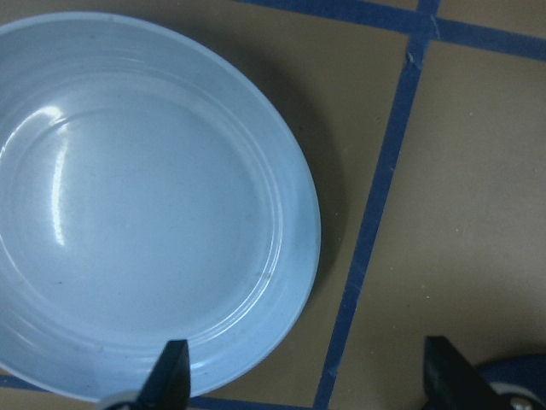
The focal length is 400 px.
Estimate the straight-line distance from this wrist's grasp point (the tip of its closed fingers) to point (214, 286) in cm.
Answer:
7.8

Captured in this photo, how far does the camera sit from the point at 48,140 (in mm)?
193

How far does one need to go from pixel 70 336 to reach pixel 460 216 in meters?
0.230

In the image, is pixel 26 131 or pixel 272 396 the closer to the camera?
pixel 26 131

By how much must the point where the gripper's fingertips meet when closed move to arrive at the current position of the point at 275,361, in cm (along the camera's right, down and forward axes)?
(-1.2, 3.9, 8.6)

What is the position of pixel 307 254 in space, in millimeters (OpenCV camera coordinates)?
(16, 25, 199)

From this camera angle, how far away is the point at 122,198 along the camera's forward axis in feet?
0.671

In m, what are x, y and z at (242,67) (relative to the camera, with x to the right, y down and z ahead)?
(-0.015, -0.065, 0.188)

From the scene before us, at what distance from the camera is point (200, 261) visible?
0.217 meters

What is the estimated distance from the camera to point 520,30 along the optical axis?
18.6 cm

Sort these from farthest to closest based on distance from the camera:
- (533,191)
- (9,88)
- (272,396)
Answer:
(272,396)
(533,191)
(9,88)

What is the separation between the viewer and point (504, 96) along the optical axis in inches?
7.73

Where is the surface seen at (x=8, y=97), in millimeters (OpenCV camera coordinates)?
(-123, -50, 182)

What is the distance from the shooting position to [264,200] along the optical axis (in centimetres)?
20.4

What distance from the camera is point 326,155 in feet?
0.668

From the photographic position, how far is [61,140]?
0.194 metres

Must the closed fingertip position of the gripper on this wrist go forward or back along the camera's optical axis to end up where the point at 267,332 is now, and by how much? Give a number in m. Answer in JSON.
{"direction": "forward", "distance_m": 0.057}

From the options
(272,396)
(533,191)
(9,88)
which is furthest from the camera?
(272,396)

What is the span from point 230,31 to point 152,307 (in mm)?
153

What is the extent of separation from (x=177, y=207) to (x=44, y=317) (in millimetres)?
102

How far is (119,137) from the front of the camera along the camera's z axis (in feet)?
0.638

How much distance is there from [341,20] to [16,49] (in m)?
0.142

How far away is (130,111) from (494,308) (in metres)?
0.232

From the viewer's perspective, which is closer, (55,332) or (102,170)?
(102,170)

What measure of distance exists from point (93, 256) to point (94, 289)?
20 millimetres

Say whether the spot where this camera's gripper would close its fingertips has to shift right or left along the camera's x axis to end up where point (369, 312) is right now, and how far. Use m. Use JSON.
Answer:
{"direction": "right", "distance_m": 0.045}

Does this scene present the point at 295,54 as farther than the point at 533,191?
No
